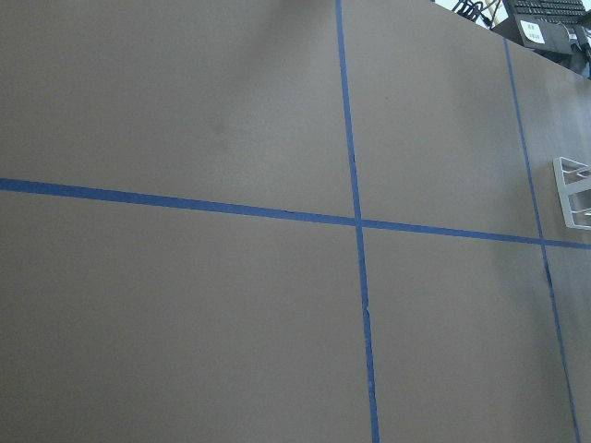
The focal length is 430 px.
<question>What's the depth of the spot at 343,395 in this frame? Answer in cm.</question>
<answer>Around 45.5 centimeters.</answer>
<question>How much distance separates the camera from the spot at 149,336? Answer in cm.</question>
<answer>Looks like 37.0 centimeters.</answer>
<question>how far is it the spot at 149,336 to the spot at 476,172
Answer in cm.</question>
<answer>About 53.9 centimeters, straight-line.</answer>
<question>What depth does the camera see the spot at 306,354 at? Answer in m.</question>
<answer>The depth is 0.443 meters.</answer>
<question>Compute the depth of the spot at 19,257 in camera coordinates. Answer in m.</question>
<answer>Maybe 0.335 meters.</answer>
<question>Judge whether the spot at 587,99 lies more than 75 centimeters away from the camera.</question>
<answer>Yes</answer>
